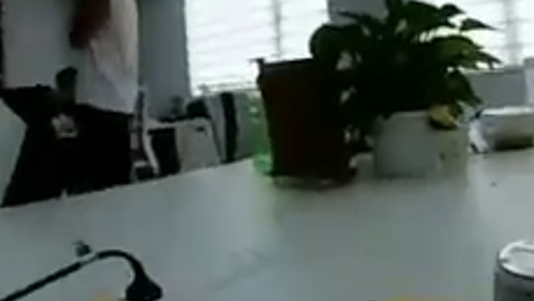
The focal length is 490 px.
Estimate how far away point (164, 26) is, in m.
4.71
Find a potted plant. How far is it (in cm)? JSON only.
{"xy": [399, 61], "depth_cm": 94.7}
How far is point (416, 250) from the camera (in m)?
0.54
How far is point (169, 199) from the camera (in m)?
0.94
